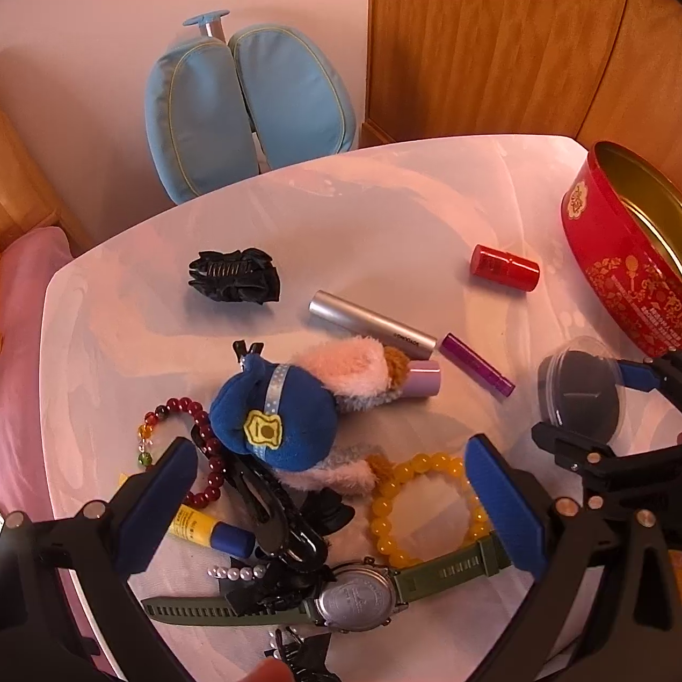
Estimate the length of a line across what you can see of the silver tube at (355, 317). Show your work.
True span ≈ 8.4 cm
Opposite edges: (312, 299), (432, 351)
Span in pixels = √((432 − 312)² + (351 − 299)²) = 131 px
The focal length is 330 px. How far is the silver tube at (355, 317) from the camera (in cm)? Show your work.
Distance = focal length × true span ÷ span in pixels = 330 × 8.4 ÷ 131 = 21.2 cm
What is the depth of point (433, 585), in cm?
14.1
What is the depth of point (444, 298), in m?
0.230
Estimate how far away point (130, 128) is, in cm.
66.8
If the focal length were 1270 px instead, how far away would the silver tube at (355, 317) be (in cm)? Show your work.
Distance = focal length × true span ÷ span in pixels = 1270 × 8.4 ÷ 131 = 81.4 cm
